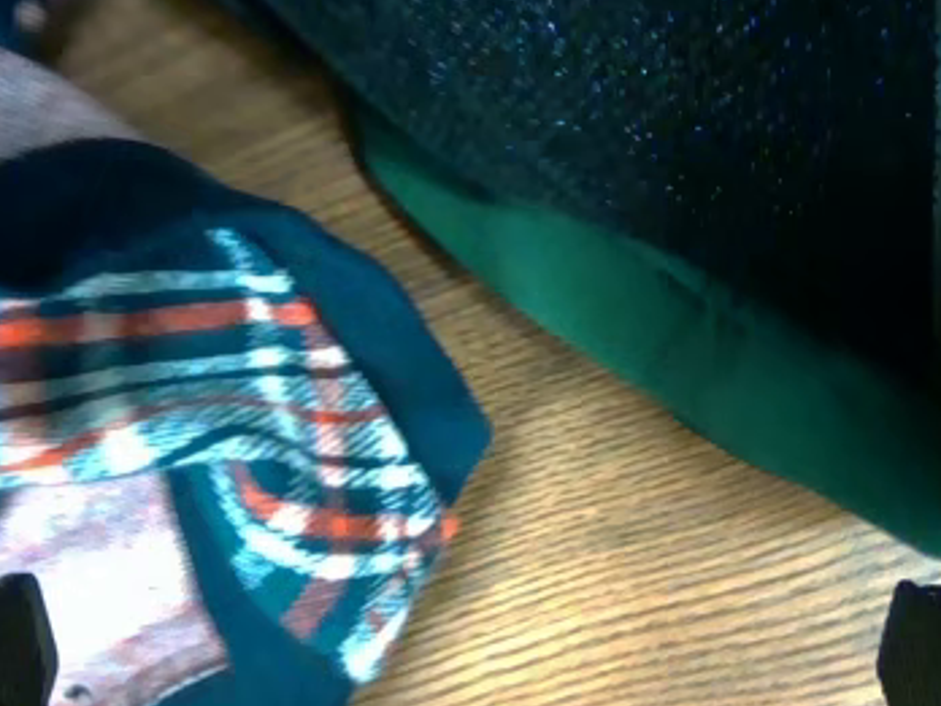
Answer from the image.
- forward reach from the jaw tips to the green fabric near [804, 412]: 63 millimetres
- the green fabric left-right offset from the fingertips: right: 57 millimetres
